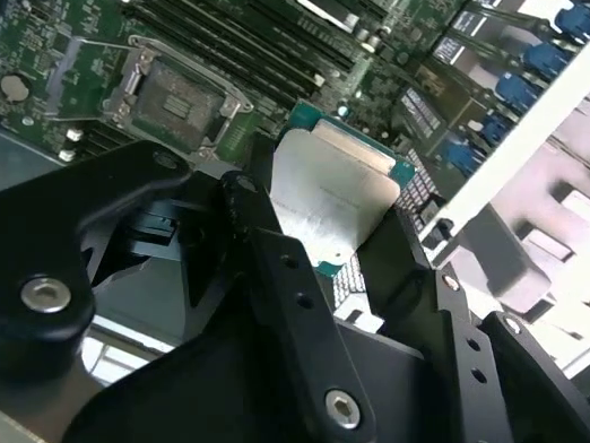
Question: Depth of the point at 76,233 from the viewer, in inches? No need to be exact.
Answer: It's about 3 in away.

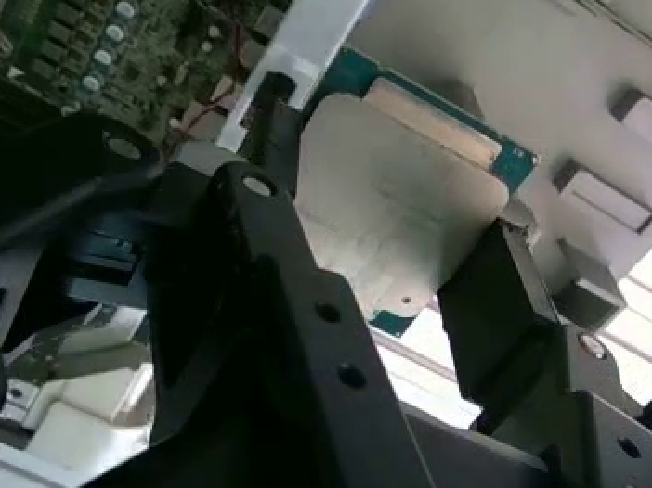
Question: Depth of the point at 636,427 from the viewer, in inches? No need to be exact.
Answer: It's about 4 in away.

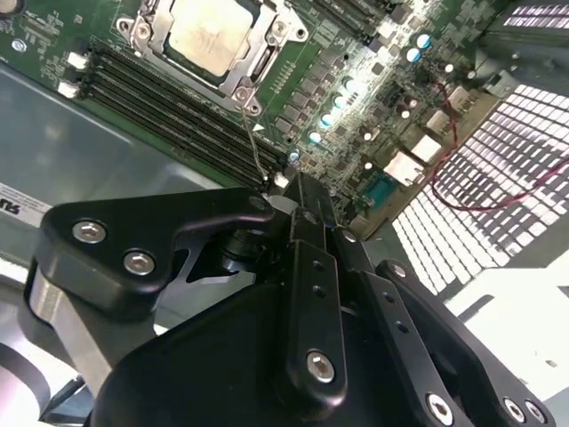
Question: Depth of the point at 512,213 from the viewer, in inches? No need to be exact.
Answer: It's about 6 in away.

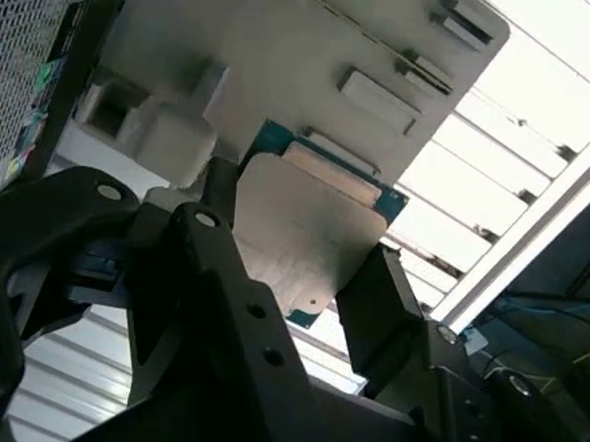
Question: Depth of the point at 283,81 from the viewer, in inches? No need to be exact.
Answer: It's about 14 in away.

